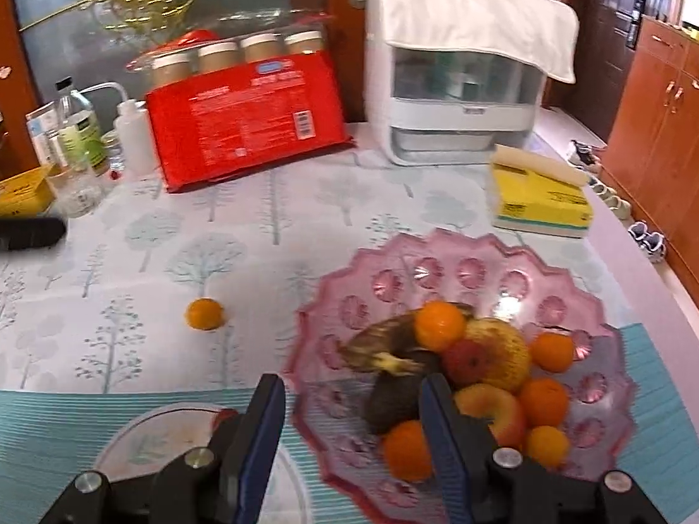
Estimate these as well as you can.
Which of the small orange at (x=439, y=322) or the yellow tissue pack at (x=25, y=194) does not have the other one to its right, from the camera's view?
Answer:
the small orange
Which side of the yellow tissue pack, right or left as the camera sees it, would you poke so that it slides closer to the small orange at (x=439, y=322)?
Answer:
left
Zoomed in at the top of this image and scrolling down, which of the small orange at (x=439, y=322) or the yellow tissue pack comes into view first?
Answer:
the yellow tissue pack
